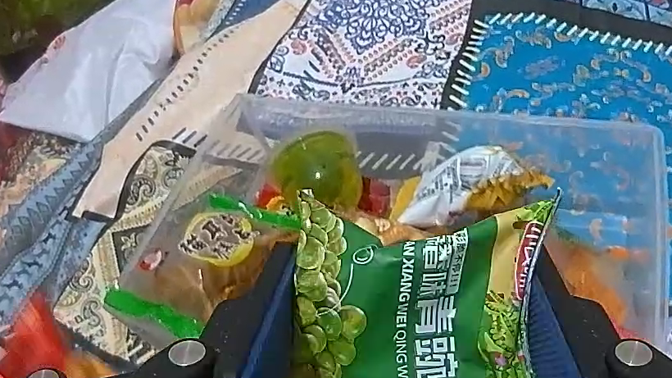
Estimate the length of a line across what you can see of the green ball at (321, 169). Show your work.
Physical span ≈ 5.1 cm
Endpoints: (269, 165), (359, 173)
Span in the image = √((359 - 269)² + (173 - 165)²) = 90 px
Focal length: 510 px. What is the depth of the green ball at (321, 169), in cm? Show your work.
Depth = focal length × physical span / span in the image = 510 × 5.1 / 90 = 28.9 cm
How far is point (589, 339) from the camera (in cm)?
7.9
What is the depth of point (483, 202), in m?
0.223
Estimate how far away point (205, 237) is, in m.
0.220
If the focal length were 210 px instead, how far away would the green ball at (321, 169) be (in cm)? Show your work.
Depth = focal length × physical span / span in the image = 210 × 5.1 / 90 = 11.9 cm
